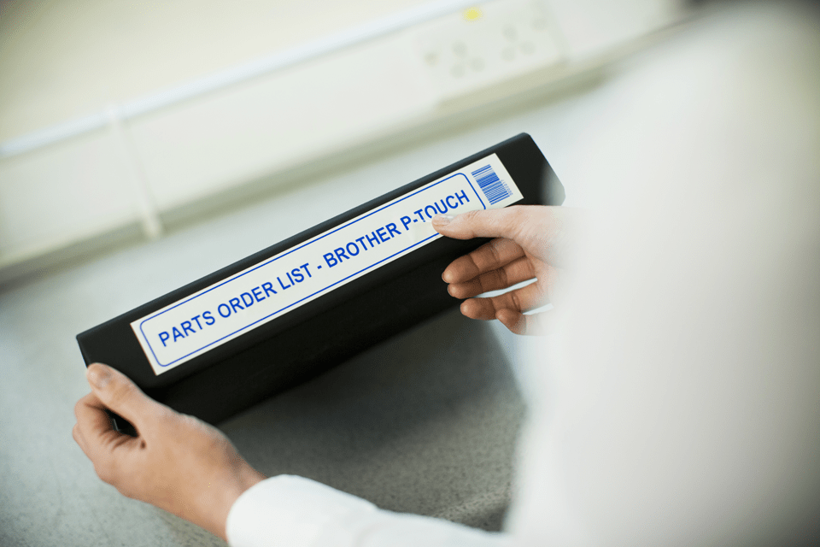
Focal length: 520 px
Prompt: Could you tell me how long the white label is in the real world, in cm? Digits only.
Response: 24.9

Prompt: How much jaw opening does the white label require, in cm? Digits only.
Response: 3.3

Prompt: Does a 20 cm opening suffice to grasp the black archive box across its width? Answer yes or no.
Response: yes

